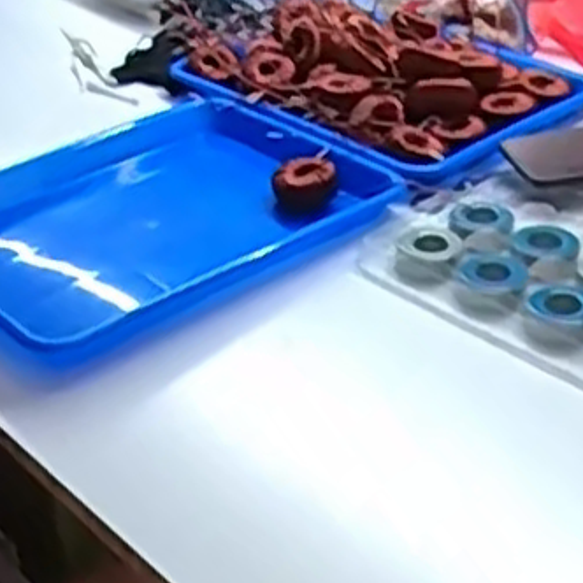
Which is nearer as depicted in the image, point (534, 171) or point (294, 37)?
point (534, 171)

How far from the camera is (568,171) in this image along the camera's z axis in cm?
90.3

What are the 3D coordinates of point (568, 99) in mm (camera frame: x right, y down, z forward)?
(233, -163, 984)

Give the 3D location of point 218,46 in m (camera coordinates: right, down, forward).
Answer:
(-0.067, -0.227, 1.049)

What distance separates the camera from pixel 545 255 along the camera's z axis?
78.6 centimetres

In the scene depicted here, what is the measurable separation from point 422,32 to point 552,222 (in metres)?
0.288

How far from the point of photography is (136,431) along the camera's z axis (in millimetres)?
747

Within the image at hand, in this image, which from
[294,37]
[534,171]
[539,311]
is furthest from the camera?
[294,37]

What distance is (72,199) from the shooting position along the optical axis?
92.4cm

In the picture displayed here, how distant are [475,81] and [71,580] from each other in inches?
36.46

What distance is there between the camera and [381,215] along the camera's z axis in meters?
0.836

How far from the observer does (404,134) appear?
90.7 cm

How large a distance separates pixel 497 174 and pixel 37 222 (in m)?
0.361

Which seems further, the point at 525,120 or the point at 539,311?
the point at 525,120

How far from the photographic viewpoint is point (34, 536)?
156.1cm

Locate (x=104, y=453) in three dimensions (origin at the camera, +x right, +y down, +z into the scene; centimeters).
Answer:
(-12.1, 10.4, 74.2)

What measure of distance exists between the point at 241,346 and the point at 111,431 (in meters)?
0.100

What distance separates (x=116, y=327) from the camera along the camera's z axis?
0.724 metres

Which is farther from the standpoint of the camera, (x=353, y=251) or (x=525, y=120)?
(x=525, y=120)

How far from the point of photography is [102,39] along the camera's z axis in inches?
53.03

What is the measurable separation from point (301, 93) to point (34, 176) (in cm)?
23.2

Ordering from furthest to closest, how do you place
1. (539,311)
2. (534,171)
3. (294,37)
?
(294,37) → (534,171) → (539,311)

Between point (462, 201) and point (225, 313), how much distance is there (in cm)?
20.7
